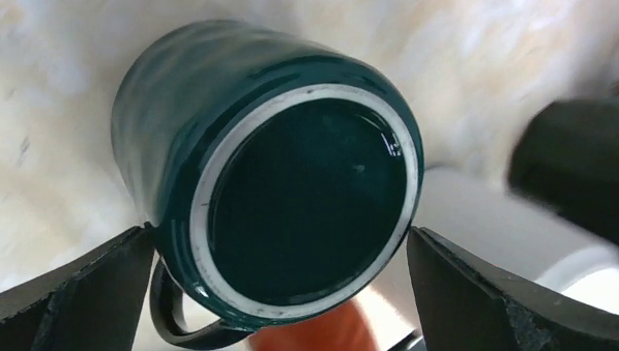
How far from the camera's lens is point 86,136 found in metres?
0.166

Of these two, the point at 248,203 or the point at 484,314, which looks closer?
the point at 484,314

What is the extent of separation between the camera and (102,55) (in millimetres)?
159

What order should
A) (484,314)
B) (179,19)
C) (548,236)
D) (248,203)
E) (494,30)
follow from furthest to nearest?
(494,30)
(548,236)
(179,19)
(248,203)
(484,314)

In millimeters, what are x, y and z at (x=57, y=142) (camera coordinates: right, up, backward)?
(-95, 12, -162)

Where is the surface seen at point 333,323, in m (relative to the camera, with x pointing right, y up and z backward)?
(0.012, -0.073, -0.220)

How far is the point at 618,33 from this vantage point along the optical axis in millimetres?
293

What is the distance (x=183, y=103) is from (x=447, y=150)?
0.184 meters

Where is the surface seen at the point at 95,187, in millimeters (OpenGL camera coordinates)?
(-87, -5, -175)

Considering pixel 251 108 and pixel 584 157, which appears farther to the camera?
pixel 584 157

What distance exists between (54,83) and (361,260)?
0.124 metres

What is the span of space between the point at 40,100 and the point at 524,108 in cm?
25.7

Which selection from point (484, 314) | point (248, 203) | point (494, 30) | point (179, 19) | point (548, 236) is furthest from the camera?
point (494, 30)

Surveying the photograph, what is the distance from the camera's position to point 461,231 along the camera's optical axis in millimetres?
212

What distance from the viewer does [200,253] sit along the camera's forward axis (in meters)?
0.108

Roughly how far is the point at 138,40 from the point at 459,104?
170 millimetres

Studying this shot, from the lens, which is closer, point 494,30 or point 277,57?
point 277,57

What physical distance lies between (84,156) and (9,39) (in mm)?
48

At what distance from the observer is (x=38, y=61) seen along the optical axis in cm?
15.0

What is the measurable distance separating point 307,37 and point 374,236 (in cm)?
10.0

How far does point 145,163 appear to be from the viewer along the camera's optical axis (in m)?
0.118

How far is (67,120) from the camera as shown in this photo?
0.161 m

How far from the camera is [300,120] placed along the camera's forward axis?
115 millimetres
